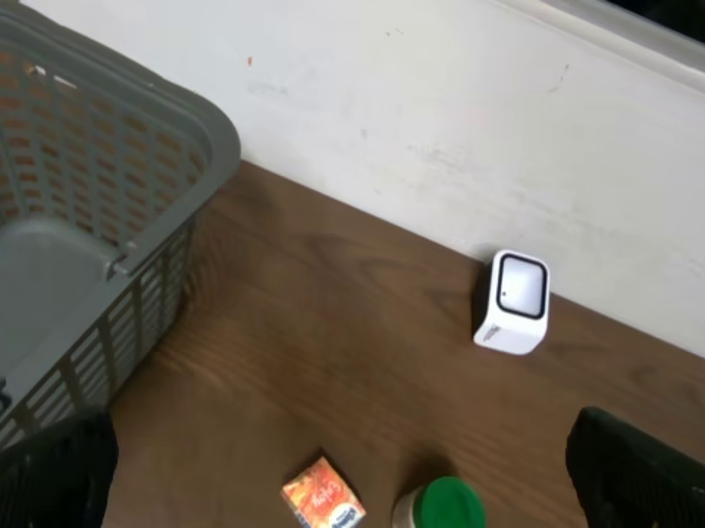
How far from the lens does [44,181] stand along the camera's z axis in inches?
20.00

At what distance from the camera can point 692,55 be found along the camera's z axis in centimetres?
50.5

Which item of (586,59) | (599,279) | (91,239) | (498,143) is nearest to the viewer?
(586,59)

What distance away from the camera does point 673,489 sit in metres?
0.066

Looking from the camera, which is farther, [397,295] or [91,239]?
[397,295]

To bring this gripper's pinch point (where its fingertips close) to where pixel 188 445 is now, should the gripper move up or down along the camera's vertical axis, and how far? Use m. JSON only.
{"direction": "down", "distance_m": 0.155}

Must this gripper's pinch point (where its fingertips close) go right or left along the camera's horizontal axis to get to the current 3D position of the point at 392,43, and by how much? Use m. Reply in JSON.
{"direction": "right", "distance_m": 0.050}

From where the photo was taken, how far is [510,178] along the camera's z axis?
640mm

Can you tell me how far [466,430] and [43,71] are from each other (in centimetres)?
58.5

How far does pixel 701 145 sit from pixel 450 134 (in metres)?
0.279

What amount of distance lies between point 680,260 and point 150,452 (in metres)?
0.706

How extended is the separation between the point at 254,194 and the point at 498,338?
40.4cm

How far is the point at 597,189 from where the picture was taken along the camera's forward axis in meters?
0.617

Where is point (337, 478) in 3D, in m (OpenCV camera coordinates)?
(-0.016, 0.218, 0.482)

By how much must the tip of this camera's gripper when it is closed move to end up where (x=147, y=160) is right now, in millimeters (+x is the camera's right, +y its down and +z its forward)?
(-185, -129, 337)

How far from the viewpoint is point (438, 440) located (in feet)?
1.876

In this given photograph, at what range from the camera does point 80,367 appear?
0.322m

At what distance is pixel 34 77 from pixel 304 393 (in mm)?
417

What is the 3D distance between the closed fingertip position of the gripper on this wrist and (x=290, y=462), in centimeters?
45.5

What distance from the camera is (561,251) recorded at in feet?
2.311

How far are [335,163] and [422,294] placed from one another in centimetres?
22.9

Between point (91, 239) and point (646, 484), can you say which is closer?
point (646, 484)

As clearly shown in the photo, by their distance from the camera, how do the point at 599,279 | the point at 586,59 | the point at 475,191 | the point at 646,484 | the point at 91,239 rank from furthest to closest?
1. the point at 599,279
2. the point at 475,191
3. the point at 91,239
4. the point at 586,59
5. the point at 646,484

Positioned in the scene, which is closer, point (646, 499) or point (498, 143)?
point (646, 499)

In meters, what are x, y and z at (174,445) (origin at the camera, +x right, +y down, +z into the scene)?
(-0.184, 0.187, 0.484)

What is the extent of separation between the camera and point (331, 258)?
2.244 feet

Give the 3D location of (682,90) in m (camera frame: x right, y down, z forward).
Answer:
(0.346, -0.183, 0.506)
